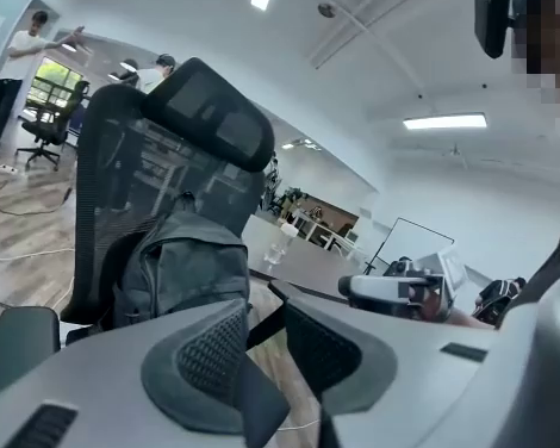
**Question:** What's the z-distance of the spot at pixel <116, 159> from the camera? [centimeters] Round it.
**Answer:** 25 centimetres

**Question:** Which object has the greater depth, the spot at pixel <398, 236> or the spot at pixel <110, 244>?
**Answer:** the spot at pixel <398, 236>

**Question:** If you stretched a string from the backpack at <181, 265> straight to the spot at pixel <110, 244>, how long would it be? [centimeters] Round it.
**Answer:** 18 centimetres

